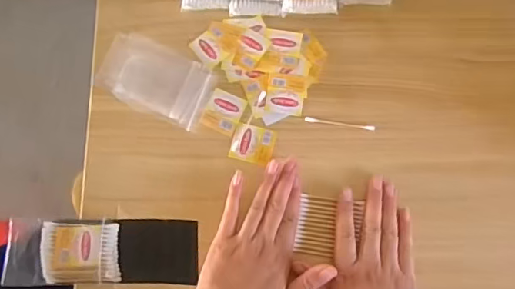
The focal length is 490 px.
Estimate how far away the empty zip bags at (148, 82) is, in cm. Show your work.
Edge pixels: (105, 56), (206, 103)
True size ≈ 11.9 cm
Size in pixels = √((206 - 105)² + (103 - 56)²) = 111 px
Depth = focal length × true size / size in pixels = 490 × 11.9 / 111 = 52.5 cm
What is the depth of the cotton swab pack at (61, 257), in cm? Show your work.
Edge pixels: (4, 255), (118, 254)
True size ≈ 11.4 cm
Size in pixels = √((118 - 4)² + (255 - 254)²) = 114 px
Depth = focal length × true size / size in pixels = 490 × 11.4 / 114 = 49.0 cm
